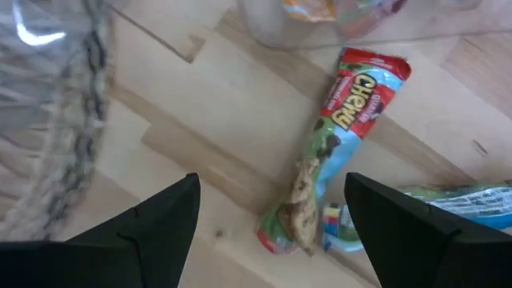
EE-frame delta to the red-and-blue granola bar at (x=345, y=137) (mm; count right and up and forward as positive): 37, 10, 34
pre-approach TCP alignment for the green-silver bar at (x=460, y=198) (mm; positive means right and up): 104, -24
